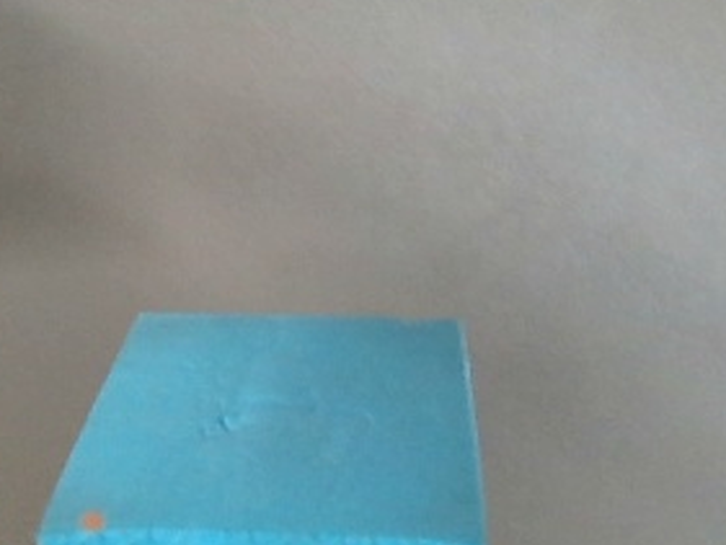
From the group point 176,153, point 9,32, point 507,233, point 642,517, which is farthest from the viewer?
point 642,517

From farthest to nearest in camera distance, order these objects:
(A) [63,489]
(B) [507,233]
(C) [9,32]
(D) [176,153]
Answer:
(B) [507,233] > (D) [176,153] > (C) [9,32] > (A) [63,489]

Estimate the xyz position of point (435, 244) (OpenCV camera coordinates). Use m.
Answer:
(0.025, -0.010, 0.347)

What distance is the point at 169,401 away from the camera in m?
0.148

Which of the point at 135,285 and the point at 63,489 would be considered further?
the point at 135,285

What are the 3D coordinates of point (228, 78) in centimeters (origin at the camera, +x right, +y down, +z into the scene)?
(-4.2, -6.1, 31.1)

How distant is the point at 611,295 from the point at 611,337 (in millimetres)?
17

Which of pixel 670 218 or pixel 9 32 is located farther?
pixel 670 218

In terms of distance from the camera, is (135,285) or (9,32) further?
(135,285)

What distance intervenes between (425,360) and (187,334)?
0.128ft

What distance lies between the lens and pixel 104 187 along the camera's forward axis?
315mm

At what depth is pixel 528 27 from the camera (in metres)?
0.326

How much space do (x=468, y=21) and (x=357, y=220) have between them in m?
0.074

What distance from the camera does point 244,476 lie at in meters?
0.134

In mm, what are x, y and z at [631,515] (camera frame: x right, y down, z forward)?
(108, 98, 408)

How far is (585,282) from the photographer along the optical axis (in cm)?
36.5

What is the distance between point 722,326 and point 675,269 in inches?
1.32

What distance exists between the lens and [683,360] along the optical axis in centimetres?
38.5

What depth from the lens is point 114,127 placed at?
1.015 feet

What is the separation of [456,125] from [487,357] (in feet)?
0.289

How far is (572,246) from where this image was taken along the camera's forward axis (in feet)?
1.175

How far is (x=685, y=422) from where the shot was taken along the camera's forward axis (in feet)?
1.300

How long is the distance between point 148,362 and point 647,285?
254mm
